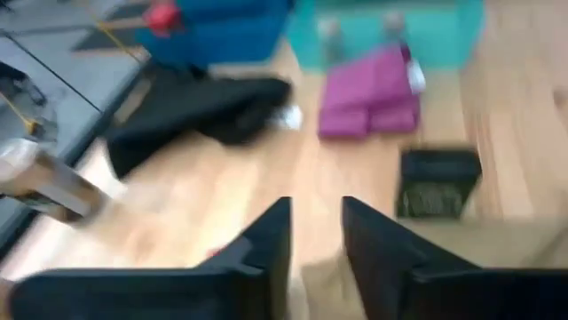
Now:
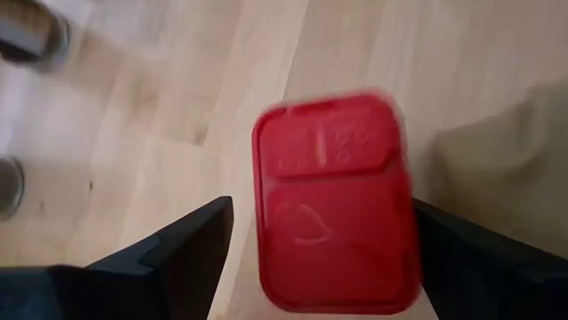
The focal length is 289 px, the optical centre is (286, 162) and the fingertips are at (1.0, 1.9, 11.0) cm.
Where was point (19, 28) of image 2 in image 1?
[78, 200]
